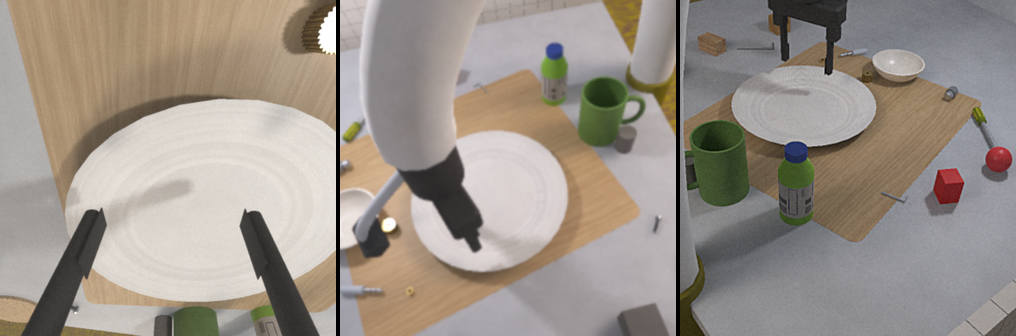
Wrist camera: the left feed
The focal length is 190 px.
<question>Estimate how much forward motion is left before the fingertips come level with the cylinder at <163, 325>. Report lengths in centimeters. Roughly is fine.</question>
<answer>4 centimeters</answer>
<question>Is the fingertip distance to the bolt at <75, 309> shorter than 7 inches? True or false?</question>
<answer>False</answer>
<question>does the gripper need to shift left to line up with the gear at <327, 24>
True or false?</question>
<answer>False</answer>
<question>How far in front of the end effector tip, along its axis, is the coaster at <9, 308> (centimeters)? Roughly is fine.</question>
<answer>5 centimeters</answer>
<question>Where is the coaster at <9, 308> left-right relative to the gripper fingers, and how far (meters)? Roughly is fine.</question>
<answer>0.26 meters to the left</answer>
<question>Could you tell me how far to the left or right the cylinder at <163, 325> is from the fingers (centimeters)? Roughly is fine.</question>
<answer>2 centimeters to the left</answer>
